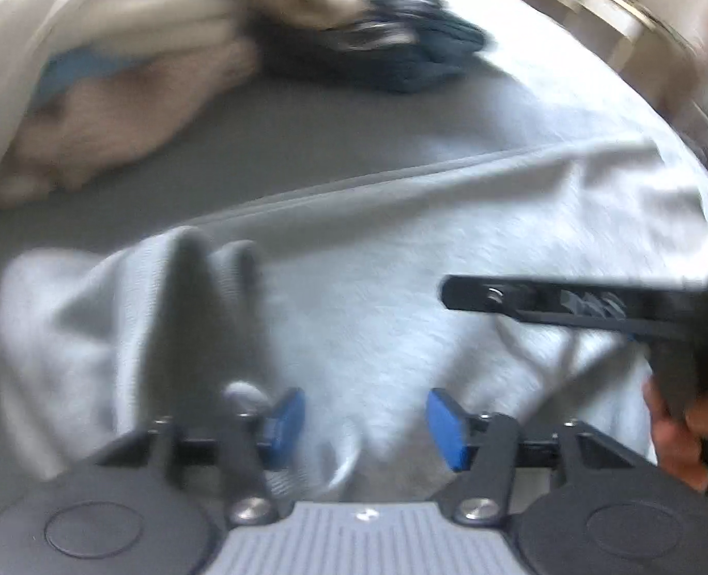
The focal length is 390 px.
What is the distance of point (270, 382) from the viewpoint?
8.96 inches

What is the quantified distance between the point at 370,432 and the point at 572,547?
18.1cm

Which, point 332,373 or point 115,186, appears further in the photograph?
point 115,186

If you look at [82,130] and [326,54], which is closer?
[82,130]

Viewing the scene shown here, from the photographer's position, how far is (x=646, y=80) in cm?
109.0

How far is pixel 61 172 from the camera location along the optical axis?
0.254 metres

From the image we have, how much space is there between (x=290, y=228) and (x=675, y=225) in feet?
1.770

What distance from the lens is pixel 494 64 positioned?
0.542 meters

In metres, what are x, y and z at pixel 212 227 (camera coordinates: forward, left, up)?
(0.265, 0.102, 0.044)

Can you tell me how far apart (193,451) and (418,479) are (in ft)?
0.545

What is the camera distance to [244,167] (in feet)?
1.058

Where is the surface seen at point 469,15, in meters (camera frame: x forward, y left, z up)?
(0.685, -0.253, 0.619)

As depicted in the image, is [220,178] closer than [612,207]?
Yes

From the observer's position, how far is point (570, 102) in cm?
53.7

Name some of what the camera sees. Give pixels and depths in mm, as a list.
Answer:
- dark blue knit [414, 57]: 380 mm
- light grey sweatshirt [414, 262]: 290 mm
- pink knit [103, 124]: 260 mm

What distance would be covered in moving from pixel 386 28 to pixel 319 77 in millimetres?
98

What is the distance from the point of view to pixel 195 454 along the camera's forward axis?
0.084m

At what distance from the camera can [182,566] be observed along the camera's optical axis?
0.043 metres
